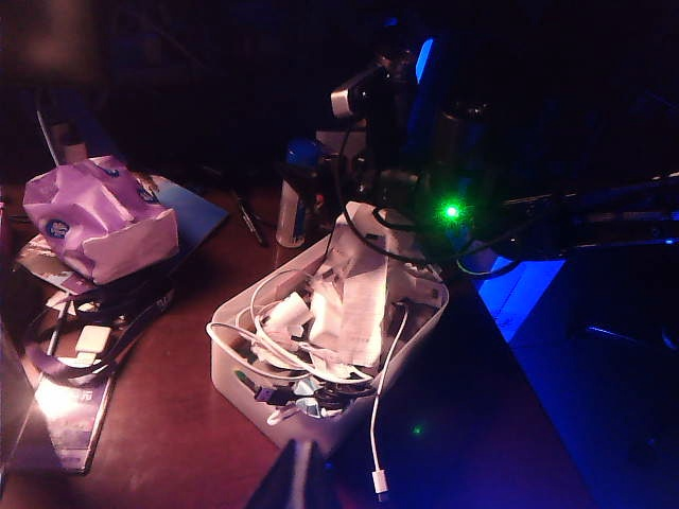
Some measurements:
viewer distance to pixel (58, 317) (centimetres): 49.2
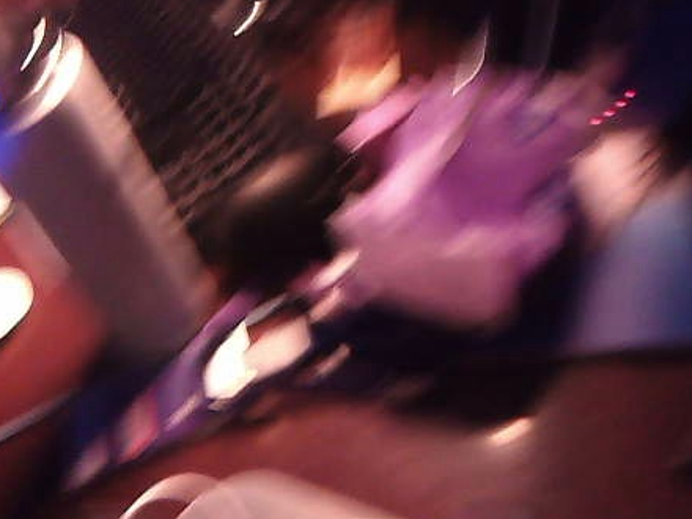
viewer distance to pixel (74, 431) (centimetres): 43.1
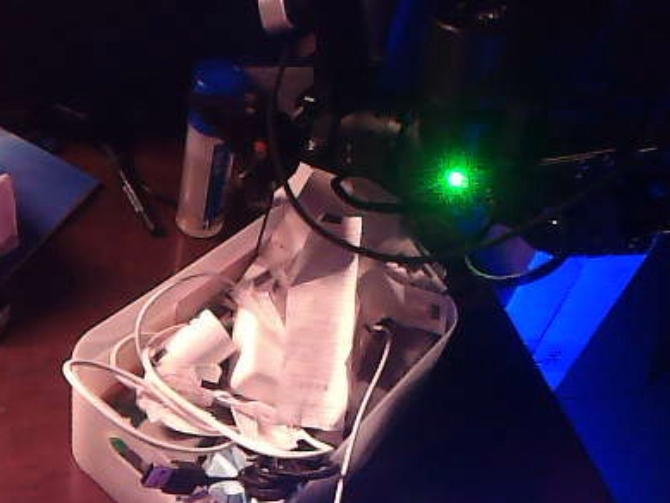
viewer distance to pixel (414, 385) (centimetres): 49.4
